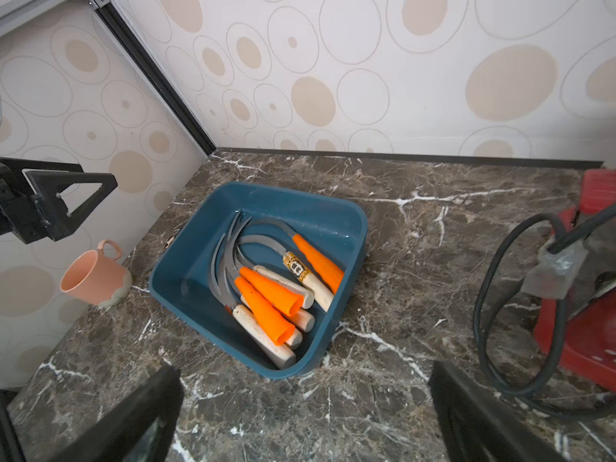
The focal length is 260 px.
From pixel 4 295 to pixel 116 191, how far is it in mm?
292

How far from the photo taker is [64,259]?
1.978 ft

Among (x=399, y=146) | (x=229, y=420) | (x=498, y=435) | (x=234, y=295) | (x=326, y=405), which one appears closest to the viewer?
(x=498, y=435)

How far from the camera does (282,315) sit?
1.201ft

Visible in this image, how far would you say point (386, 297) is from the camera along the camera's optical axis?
14.31 inches

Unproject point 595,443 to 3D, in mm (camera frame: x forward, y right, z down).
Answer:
(230, 253, 175)

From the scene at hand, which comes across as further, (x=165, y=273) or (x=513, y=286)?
(x=165, y=273)

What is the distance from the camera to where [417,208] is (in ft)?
1.395

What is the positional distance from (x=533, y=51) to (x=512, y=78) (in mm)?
36

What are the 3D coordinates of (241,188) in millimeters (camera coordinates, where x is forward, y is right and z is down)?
(524, -134, -81)

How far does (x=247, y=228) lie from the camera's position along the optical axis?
1.777 feet

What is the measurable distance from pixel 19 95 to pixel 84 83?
11.8 centimetres

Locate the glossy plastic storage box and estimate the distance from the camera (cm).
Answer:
(298, 210), 47.0 cm

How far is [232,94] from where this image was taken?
2.100 feet

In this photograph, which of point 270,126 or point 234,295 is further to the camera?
point 270,126

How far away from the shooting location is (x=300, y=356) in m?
0.354

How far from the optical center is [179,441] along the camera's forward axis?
358mm

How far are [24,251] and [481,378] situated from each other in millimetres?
843
